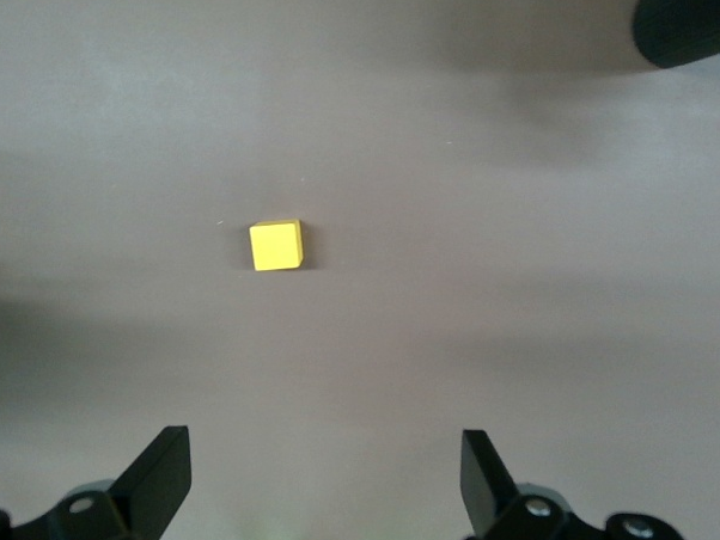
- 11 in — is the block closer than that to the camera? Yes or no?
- No
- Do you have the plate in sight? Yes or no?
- No
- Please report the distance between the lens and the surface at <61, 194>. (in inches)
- About 21.5 in
